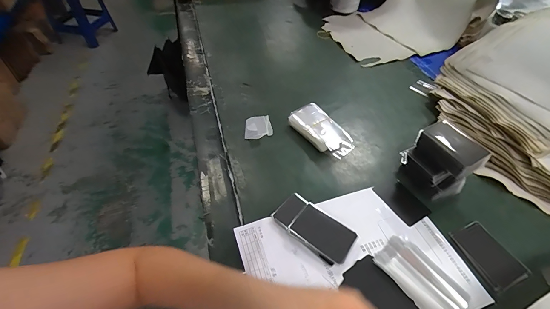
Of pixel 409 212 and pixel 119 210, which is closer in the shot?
pixel 409 212

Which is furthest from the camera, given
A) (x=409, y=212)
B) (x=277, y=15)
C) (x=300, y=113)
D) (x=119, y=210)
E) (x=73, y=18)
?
(x=73, y=18)

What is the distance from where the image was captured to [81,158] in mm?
1555

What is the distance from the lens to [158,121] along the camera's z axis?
170.1 cm

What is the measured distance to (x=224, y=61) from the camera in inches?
29.96

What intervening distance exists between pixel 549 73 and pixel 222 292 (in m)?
0.691

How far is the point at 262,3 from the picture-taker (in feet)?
3.482

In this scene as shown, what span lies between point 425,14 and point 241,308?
998 millimetres

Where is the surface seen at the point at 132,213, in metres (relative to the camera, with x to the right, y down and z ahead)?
(-0.656, 0.273, 1.336)

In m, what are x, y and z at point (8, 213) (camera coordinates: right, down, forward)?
(-1.202, 0.268, 1.313)

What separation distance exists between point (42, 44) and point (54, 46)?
3.02 inches

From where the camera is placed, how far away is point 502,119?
0.543 meters

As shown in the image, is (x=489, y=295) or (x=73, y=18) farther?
(x=73, y=18)

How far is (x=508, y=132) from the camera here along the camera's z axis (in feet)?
1.736

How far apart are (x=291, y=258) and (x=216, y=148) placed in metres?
0.265

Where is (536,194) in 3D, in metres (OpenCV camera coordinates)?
(0.436, 0.066, 0.486)

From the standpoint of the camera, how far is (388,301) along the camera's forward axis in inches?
14.82

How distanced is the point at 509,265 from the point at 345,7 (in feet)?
2.755

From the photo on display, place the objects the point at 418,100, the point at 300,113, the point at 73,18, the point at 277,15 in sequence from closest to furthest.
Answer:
the point at 300,113, the point at 418,100, the point at 277,15, the point at 73,18

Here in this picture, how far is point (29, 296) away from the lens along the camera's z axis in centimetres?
25.1

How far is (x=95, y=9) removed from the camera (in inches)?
90.97

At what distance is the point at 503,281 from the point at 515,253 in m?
0.049

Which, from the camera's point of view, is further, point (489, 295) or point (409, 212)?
point (409, 212)
